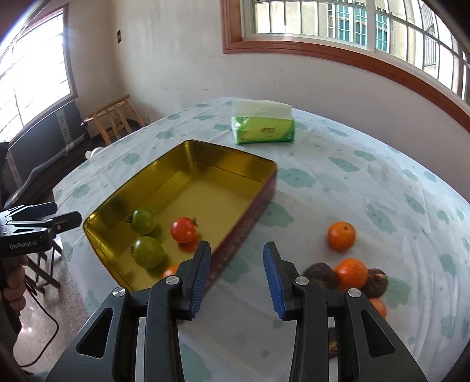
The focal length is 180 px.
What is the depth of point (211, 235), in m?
0.222
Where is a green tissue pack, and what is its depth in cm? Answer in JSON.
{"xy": [258, 121], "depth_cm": 35.1}
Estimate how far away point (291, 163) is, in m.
0.324
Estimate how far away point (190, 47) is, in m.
0.882
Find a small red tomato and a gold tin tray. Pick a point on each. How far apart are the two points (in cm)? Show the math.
Small red tomato: at (183, 228), depth ≈ 20.0 cm
Gold tin tray: at (221, 186), depth ≈ 28.5 cm
Offset in the image plane ≈ 6.5 cm
Depth offset = 28.5 - 20.0 = 8.5 cm
Straight-line distance = √(offset in the image plane² + depth offset²) = √(6.5² + 8.5²) = 10.7 cm
